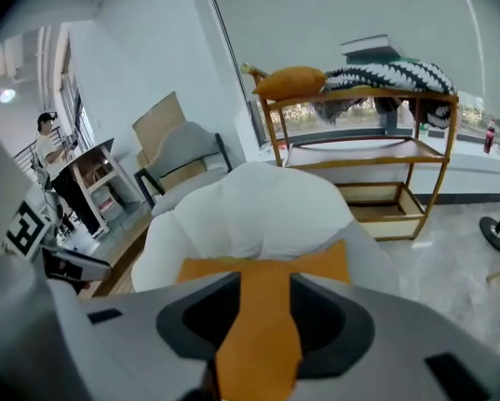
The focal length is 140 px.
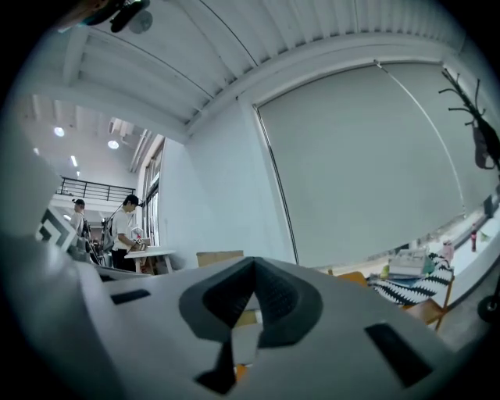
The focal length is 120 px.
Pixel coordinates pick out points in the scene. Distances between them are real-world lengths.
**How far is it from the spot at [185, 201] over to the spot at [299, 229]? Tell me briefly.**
About 141.3 centimetres, straight-line.

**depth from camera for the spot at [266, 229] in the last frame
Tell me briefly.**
Roughly 86.0 centimetres.

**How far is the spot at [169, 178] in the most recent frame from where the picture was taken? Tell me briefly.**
It's about 182.7 centimetres away.

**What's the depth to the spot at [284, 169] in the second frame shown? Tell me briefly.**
Roughly 102.0 centimetres from the viewpoint.

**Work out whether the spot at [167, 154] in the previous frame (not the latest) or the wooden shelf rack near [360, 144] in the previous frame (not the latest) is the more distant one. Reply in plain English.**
Probably the spot at [167, 154] in the previous frame (not the latest).

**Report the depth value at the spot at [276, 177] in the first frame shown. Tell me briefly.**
45.1 centimetres, roughly.

